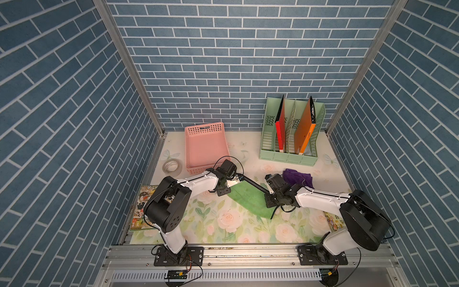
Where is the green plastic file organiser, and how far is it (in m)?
(292, 128), 1.179 m
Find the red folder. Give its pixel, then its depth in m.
(280, 118), 0.874 m
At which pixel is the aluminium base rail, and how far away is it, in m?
(254, 265), 0.736 m
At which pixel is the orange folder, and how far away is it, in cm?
(305, 130), 86.4 cm
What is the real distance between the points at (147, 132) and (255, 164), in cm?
70.5
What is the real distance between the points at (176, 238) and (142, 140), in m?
0.663
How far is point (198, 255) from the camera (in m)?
0.749
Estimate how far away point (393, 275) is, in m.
0.719
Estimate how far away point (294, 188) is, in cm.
67.2
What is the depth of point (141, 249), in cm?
77.9
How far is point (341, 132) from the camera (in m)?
1.133
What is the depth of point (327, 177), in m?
1.001
